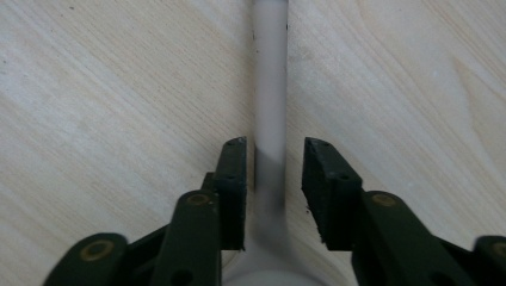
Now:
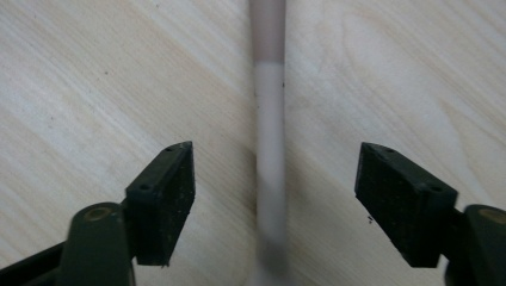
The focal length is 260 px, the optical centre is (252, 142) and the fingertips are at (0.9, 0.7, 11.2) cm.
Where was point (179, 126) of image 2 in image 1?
[163, 77]
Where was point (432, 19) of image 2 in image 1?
out of view
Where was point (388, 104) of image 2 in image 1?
[396, 58]
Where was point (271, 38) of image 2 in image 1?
out of view
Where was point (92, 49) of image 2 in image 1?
out of view
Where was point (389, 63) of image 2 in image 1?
[401, 12]
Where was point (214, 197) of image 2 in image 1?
[206, 159]
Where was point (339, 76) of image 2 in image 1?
[346, 25]
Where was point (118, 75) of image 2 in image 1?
[87, 12]
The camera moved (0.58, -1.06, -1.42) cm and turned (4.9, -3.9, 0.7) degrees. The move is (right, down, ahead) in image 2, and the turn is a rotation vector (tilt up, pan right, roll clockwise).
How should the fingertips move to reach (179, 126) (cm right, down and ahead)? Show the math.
Match in image 1: (163, 77)
Lens distortion: small
Corrected for the turn = (163, 77) rotated by (-4.9, 3.9, -0.7) degrees = (183, 102)
Disparity in y = 102 − 126 = -24 px
Pixels from centre = 102 − 142 = -40 px
Depth = (focal length × move down − pixels from centre × move ahead) / disparity = (260 × (-1.06) − (-40) × (-1.42)) / (-24) = (-275.6 − 56.8) / (-24) = -332.4 / (-24) = 13.8 cm
Right of the camera = (x − centre x) × depth / focal length = (179 − 252) × 13.8 / 260 = -3.9 cm
Down from the camera = (y − centre y) × depth / focal length = (126 − 142) × 13.8 / 260 = -0.8 cm
From the fingertips = (right, down, depth) − fingertips = (-3.9, -0.8, 13.8) − (0.9, 0.7, 11.2) = (-4.8, -1.5, 2.6) cm
Would the fingertips close on that exact spot? no
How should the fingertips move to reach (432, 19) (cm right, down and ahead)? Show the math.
Match in image 1: out of view, so can't triangulate
Depth ≈ 13.8 cm
Right of the camera ≈ 9.7 cm
Down from the camera ≈ -6.6 cm
From the fingertips = (right, down, depth) − fingertips = (9.7, -6.6, 13.8) − (0.9, 0.7, 11.2) = (8.8, -7.3, 2.6) cm
Would the fingertips close on that exact spot? no
